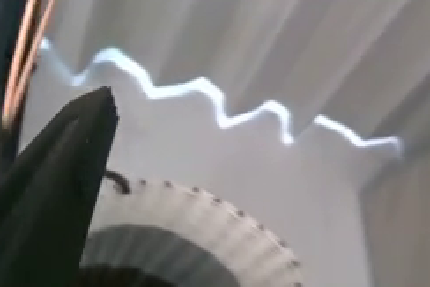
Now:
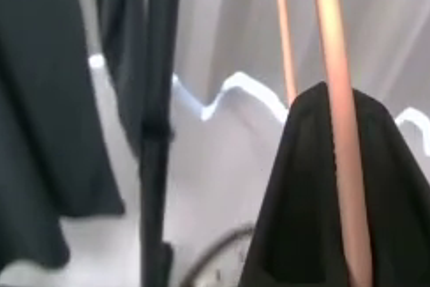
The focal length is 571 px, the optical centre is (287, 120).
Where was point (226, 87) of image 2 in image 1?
[98, 59]
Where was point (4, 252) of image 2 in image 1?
out of view
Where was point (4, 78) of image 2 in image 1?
out of view
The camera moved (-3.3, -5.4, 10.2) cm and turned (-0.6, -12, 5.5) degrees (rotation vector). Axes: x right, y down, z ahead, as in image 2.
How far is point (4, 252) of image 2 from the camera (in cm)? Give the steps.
Match in image 1: out of view, so can't triangulate
Depth ≈ 75.0 cm
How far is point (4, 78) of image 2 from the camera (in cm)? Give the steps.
Match in image 1: out of view, so can't triangulate
Depth ≈ 51.3 cm
